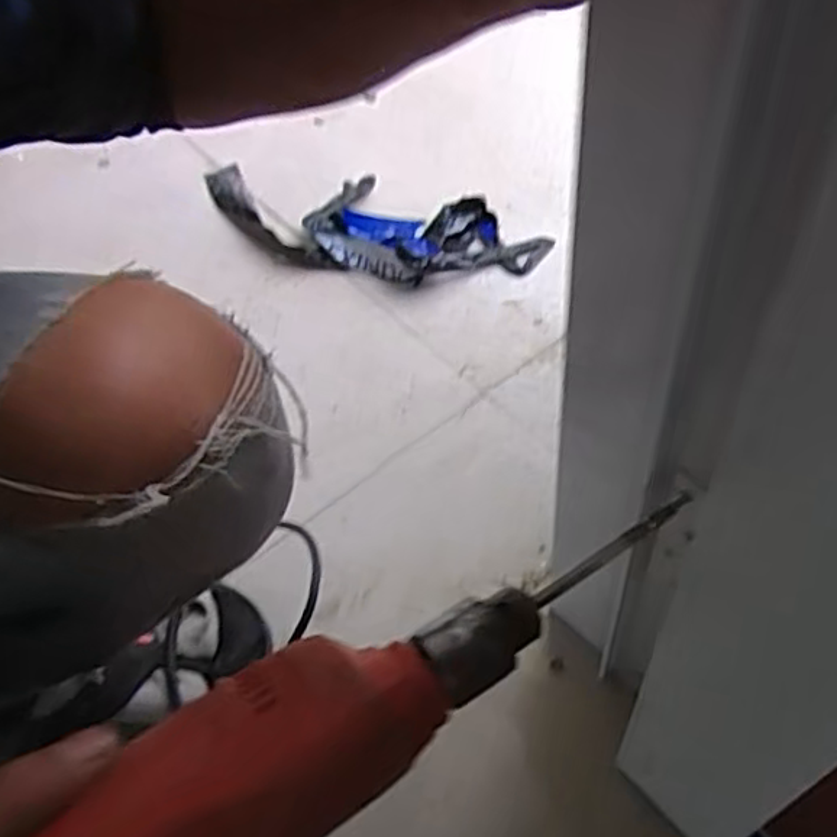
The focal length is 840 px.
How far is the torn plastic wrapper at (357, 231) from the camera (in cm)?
84.4
